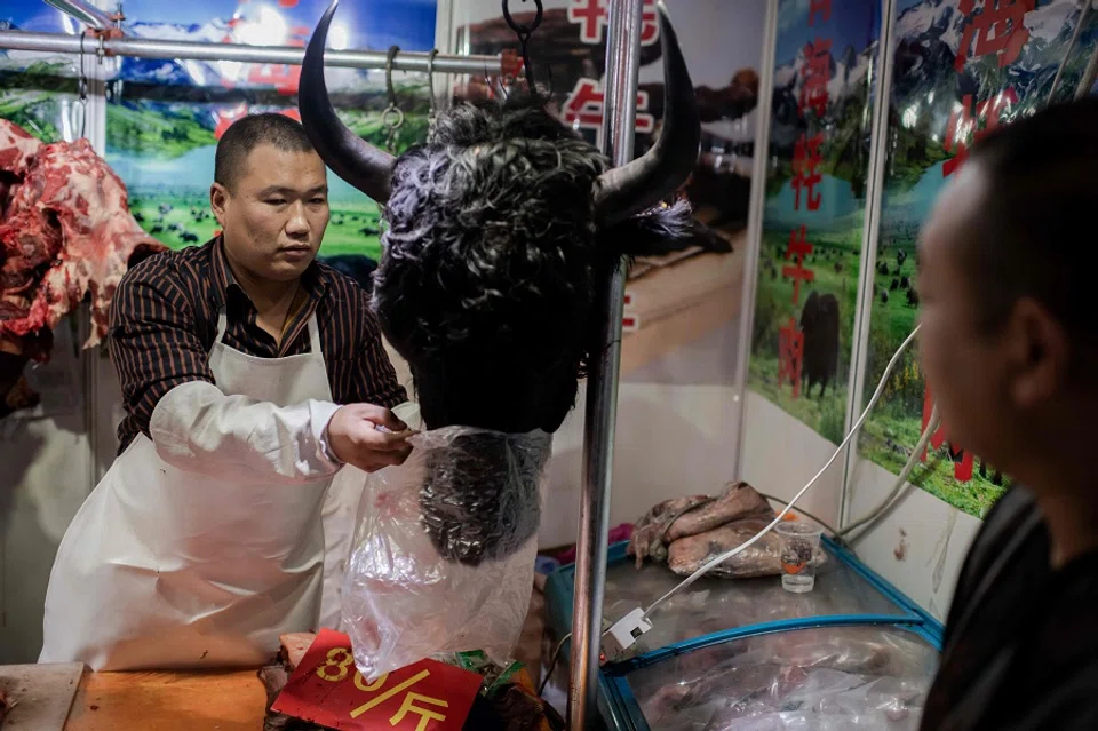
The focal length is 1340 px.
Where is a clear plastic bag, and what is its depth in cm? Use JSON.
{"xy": [446, 548], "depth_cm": 177.8}
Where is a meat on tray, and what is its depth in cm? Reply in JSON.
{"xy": [710, 533], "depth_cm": 253.7}
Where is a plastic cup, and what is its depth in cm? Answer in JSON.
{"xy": [798, 555], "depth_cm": 242.1}
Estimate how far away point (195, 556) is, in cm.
230.8
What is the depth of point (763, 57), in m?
3.224
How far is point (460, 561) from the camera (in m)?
1.781
